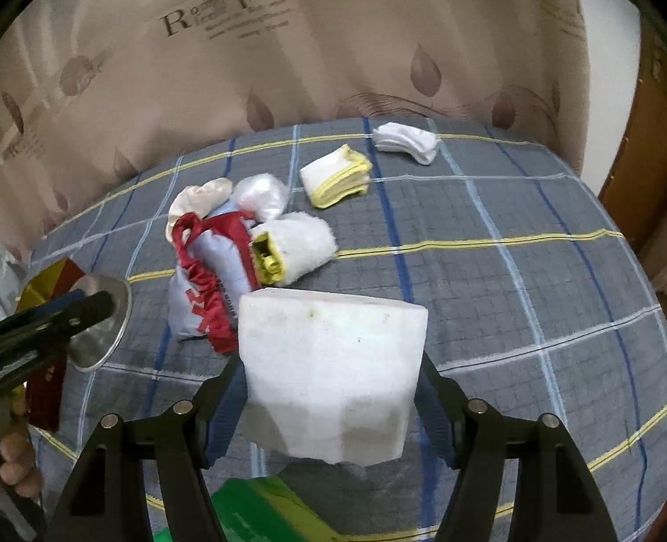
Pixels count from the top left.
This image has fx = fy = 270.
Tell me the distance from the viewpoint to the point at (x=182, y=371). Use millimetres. Approximately 182 mm.
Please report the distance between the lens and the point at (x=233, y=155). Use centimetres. Its depth is about 36.8 cm.
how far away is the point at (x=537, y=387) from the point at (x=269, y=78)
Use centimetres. 46.2 cm
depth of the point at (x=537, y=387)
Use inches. 5.5 in or so.
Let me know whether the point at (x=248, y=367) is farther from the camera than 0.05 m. Yes.
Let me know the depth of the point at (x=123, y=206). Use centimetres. The point at (x=123, y=206) sits about 36.5 cm away.
